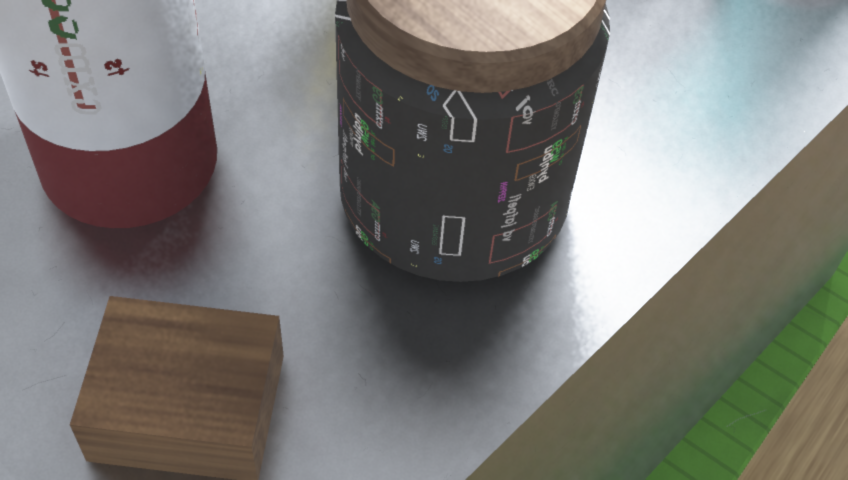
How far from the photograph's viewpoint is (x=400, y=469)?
345 mm

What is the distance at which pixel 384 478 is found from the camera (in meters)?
0.34

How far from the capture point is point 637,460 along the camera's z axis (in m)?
0.59

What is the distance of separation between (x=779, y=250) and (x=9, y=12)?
0.34 metres

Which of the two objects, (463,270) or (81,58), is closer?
(81,58)

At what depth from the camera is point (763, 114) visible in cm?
42.9

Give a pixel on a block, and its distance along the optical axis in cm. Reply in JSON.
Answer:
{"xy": [180, 389], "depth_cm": 33.0}

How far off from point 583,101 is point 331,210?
105 millimetres

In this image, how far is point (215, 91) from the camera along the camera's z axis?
0.42 metres

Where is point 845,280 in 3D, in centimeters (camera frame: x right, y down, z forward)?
(26.0, 2.5, 73.7)

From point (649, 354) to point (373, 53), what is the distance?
0.18 metres

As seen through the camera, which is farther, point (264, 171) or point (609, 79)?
point (609, 79)

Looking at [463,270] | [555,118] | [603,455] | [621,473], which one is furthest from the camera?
[621,473]

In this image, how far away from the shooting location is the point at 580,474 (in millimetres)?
487

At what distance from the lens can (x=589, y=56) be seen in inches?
12.67

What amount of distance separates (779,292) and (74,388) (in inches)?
14.84

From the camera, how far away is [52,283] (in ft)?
1.23

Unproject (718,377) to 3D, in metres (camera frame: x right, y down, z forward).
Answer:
(0.155, 0.072, 0.626)
